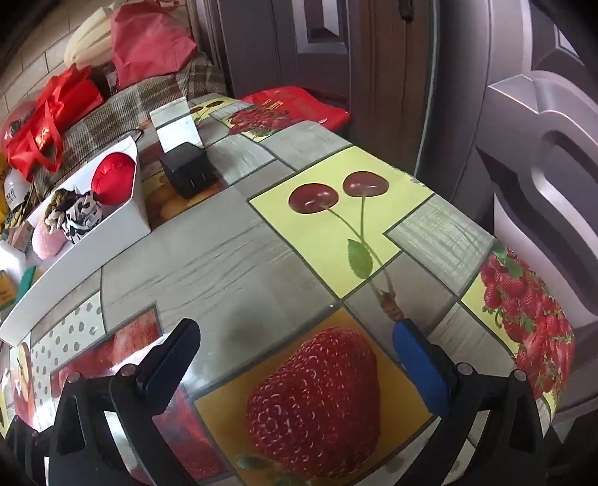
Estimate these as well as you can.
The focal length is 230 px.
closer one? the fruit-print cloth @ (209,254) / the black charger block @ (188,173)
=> the fruit-print cloth
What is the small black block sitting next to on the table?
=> The small black block is next to the open white box that holds several small items.
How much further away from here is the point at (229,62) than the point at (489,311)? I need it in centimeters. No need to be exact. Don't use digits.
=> forty centimetres
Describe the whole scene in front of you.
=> You are facing a table covered with a cloth printed with pictures of fruit and grey wood-like panels. A white box of small items and a black block sit towards the left, with bags and a checked fabric behind them. A chair stands on the right, and there are dark panelled doors in the background.
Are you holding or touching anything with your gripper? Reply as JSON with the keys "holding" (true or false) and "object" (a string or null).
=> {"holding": false, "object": null}
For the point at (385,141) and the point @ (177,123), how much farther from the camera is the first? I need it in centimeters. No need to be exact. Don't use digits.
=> six centimetres
